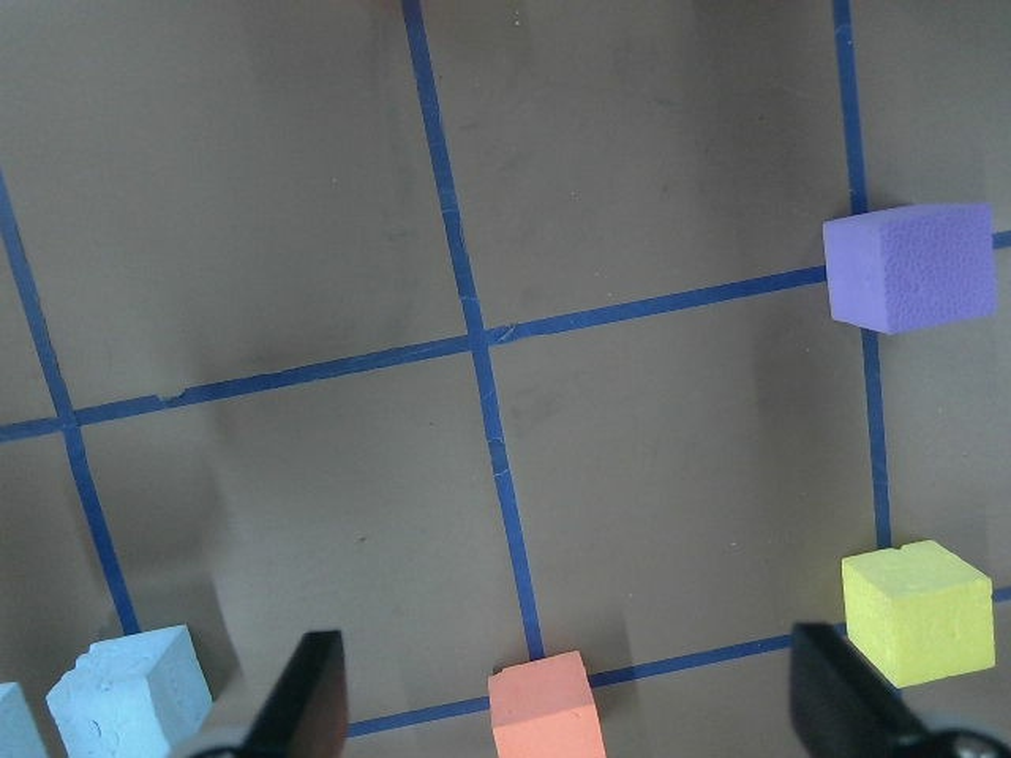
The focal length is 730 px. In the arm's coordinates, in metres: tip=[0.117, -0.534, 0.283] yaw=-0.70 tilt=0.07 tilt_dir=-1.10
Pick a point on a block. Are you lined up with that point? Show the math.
Block: pixel (918, 600)
Going straight down, the gripper lands at: (501, 410)
Offset right in the image ~ 0.237 m
Offset up in the image ~ -0.110 m
Image right, in the arm's axes = (cos(yaw), sin(yaw)) = (cos(-0.70), sin(-0.70)) = (0.765, -0.644)
Image up, in the arm's axes = (-sin(yaw), cos(yaw)) = (0.644, 0.765)
Move = offset right * image right + offset up * image up = 0.237 * (0.765, -0.644) + (-0.110) * (0.644, 0.765) = (0.110, -0.237) m
New position = tip + move = (0.117, -0.534) + (0.110, -0.237) = (0.227, -0.771) m
Distance to move = sqrt(0.110**2 + (-0.237)**2) = 0.261 m
Lined up (within 0.02 m)? 0.261 >= 0.02, so no
